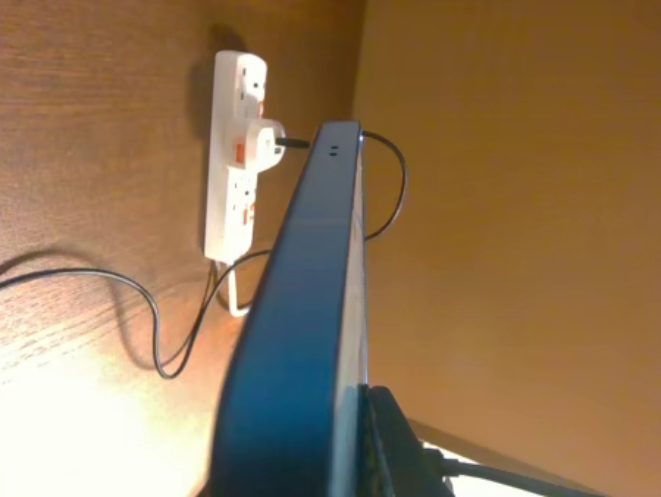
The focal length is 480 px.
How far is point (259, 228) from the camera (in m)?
0.600
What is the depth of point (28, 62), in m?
0.277
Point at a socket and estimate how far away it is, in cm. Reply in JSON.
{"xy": [237, 168], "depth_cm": 44.6}
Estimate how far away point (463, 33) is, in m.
0.725
